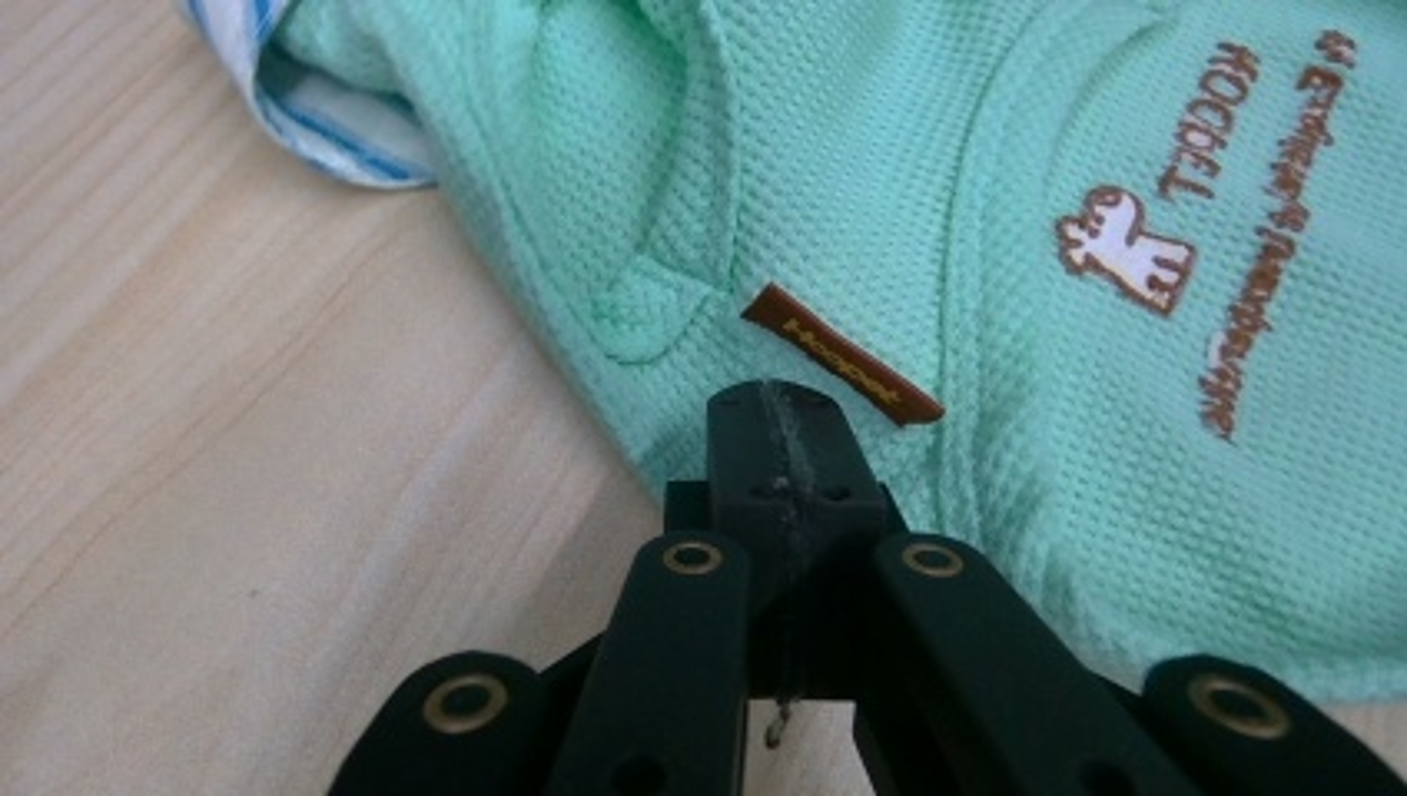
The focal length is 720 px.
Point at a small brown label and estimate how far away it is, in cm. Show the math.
Position in the image: (847, 353)
Edges: (757, 298), (930, 420)
Size in pixels = sqrt((930 - 757)^2 + (420 - 298)^2) = 212 px
True size: about 2.9 cm
Depth = focal length * true size / size in pixels = 720 * 2.9 / 212 = 9.8 cm
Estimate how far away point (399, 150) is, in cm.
12.9
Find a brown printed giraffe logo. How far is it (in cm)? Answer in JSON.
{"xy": [1133, 250], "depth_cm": 11.3}
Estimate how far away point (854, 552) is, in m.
0.077
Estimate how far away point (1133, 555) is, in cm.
9.6
